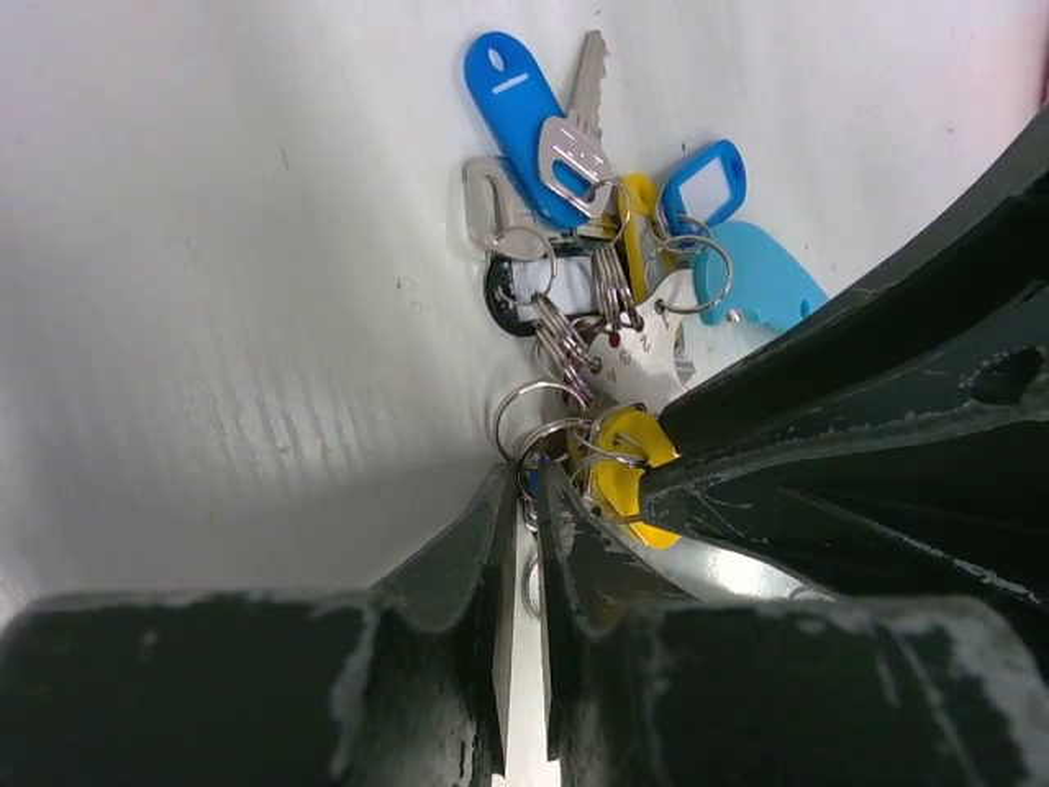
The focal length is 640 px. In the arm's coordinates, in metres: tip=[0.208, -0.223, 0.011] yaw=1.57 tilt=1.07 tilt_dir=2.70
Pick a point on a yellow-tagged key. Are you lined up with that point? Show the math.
Yellow-tagged key: at (617, 479)
Spot straight below the gripper: (524, 474)
Error right in the picture ≈ 0.015 m
Error up in the picture ≈ -0.001 m
Picture right, in the arm's axes = (cos(yaw), sin(yaw)) = (cos(1.57), sin(1.57)) = (0.001, 1.000)
Picture up, in the arm's axes = (-sin(yaw), cos(yaw)) = (-1.000, 0.001)
Move = error right × picture right + error up × picture up = 0.015 × (0.001, 1.000) + (-0.001) × (-1.000, 0.001) = (0.001, 0.015) m
Goal = tip + move = (0.208, -0.223) + (0.001, 0.015) = (0.209, -0.208) m
Length of the move = √(0.001² + 0.015²) = 0.015 m
Lined up (within 0.02 m)? 0.015 < 0.02, so yes
